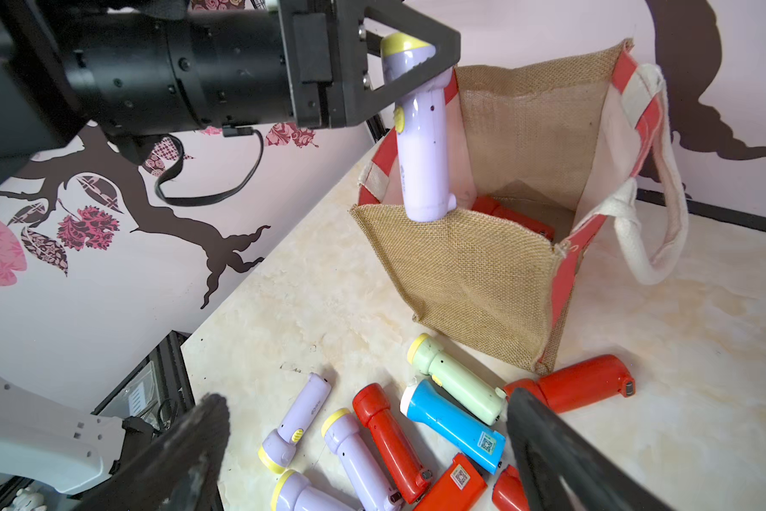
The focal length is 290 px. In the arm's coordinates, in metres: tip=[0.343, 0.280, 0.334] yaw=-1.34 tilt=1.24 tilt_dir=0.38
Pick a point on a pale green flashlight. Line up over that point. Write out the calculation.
Pale green flashlight: at (484, 399)
Spot straight below the gripper: (478, 493)
Gap right in the picture ≈ 0.026 m
Gap up in the picture ≈ 0.077 m
Picture right, in the arm's axes = (cos(yaw), sin(yaw)) = (cos(-1.34), sin(-1.34)) = (0.229, -0.973)
Picture up, in the arm's axes = (-sin(yaw), cos(yaw)) = (0.973, 0.229)
Move = gap right · picture right + gap up · picture up = 0.026 · (0.229, -0.973) + 0.077 · (0.973, 0.229) = (0.081, -0.008) m
New position = tip + move = (0.343, 0.280) + (0.081, -0.008) = (0.424, 0.272) m
Length of the move = √(0.081² + (-0.008)²) = 0.081 m
Lined up already (within 0.02 m)? 0.081 ≥ 0.02, so no
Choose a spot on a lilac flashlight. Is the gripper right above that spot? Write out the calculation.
Lilac flashlight: at (367, 488)
Spot straight below the gripper: (478, 493)
Gap right in the picture ≈ -0.120 m
Gap up in the picture ≈ 0.005 m
Picture right, in the arm's axes = (cos(yaw), sin(yaw)) = (cos(-1.34), sin(-1.34)) = (0.229, -0.973)
Picture up, in the arm's axes = (-sin(yaw), cos(yaw)) = (0.973, 0.229)
Move = gap right · picture right + gap up · picture up = -0.120 · (0.229, -0.973) + 0.005 · (0.973, 0.229) = (-0.023, 0.118) m
New position = tip + move = (0.343, 0.280) + (-0.023, 0.118) = (0.320, 0.398) m
Length of the move = √((-0.023)² + 0.118²) = 0.120 m
Lined up (within 0.02 m)? 0.120 ≥ 0.02, so no
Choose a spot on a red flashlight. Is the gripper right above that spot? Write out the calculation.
Red flashlight: at (583, 383)
Spot straight below the gripper: (478, 493)
Gap right in the picture ≈ 0.128 m
Gap up in the picture ≈ 0.080 m
Picture right, in the arm's axes = (cos(yaw), sin(yaw)) = (cos(-1.34), sin(-1.34)) = (0.229, -0.973)
Picture up, in the arm's axes = (-sin(yaw), cos(yaw)) = (0.973, 0.229)
Move = gap right · picture right + gap up · picture up = 0.128 · (0.229, -0.973) + 0.080 · (0.973, 0.229) = (0.107, -0.106) m
New position = tip + move = (0.343, 0.280) + (0.107, -0.106) = (0.450, 0.174) m
Length of the move = √(0.107² + (-0.106)²) = 0.151 m
Lined up (within 0.02 m)? 0.151 ≥ 0.02, so no
